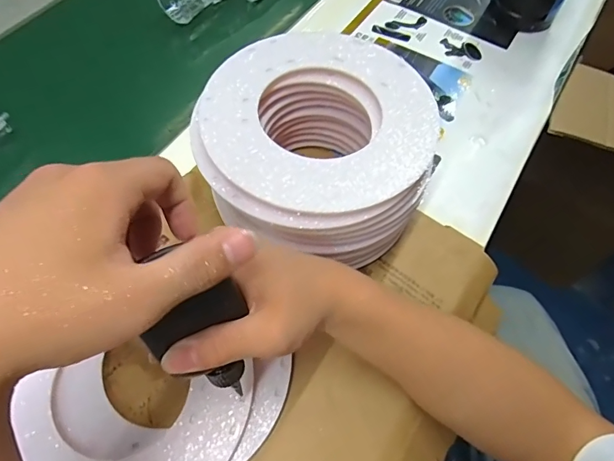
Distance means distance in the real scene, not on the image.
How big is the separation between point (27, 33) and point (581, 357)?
138.3 cm

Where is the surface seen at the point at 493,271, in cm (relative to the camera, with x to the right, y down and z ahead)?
(18.1, 3.9, 42.0)

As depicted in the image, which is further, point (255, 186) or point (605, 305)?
point (605, 305)

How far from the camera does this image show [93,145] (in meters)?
0.62

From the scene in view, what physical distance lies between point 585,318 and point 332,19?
1069 mm

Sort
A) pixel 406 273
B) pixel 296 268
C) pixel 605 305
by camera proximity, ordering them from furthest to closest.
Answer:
pixel 605 305, pixel 406 273, pixel 296 268

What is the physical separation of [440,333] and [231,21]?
514 millimetres

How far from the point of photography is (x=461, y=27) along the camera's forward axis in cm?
59.1

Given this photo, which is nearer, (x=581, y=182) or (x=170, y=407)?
(x=170, y=407)

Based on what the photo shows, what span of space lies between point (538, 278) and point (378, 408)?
40.81 inches

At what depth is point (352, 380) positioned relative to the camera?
1.130 ft

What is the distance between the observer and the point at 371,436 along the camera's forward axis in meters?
0.33

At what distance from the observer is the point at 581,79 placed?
28.34 inches

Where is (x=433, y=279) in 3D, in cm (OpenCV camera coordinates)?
(11.8, 4.6, 40.5)

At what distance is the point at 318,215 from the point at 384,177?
60 millimetres

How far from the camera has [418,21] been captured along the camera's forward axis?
58.8 centimetres

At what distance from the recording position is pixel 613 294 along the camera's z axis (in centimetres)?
118.3

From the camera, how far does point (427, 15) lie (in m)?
0.60

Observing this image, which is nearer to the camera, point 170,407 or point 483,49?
point 170,407

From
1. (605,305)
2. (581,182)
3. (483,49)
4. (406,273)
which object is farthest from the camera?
(605,305)

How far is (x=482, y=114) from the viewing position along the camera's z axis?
513 mm

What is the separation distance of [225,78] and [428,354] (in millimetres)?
273

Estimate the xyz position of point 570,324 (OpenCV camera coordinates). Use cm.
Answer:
(71.6, 25.6, 118.1)
